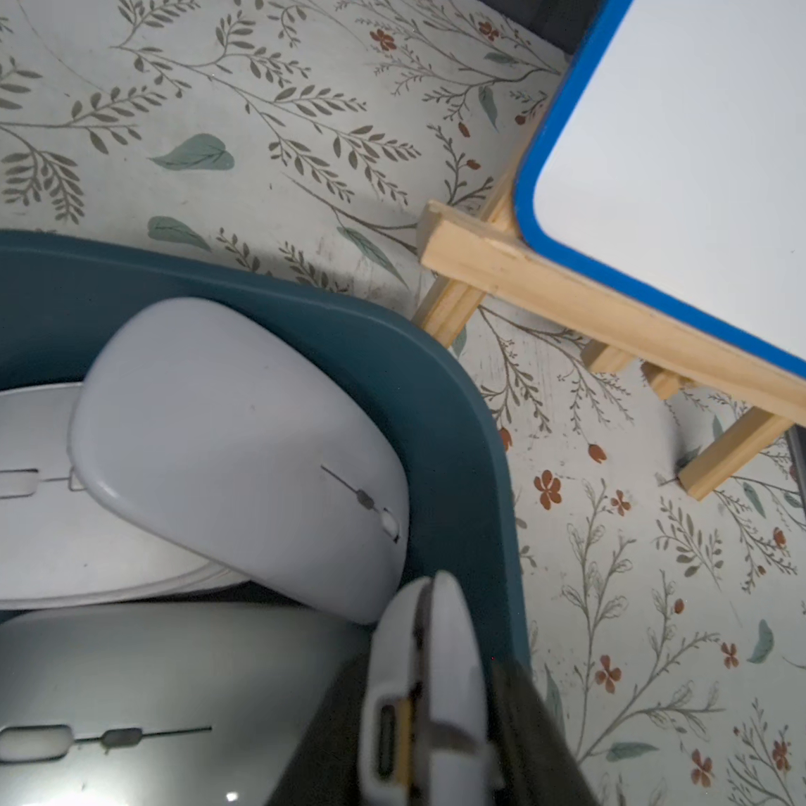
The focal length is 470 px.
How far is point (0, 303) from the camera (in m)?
0.113
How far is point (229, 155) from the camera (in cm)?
21.1
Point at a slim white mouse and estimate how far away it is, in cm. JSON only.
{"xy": [221, 444], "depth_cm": 11.3}
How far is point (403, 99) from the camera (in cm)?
26.8
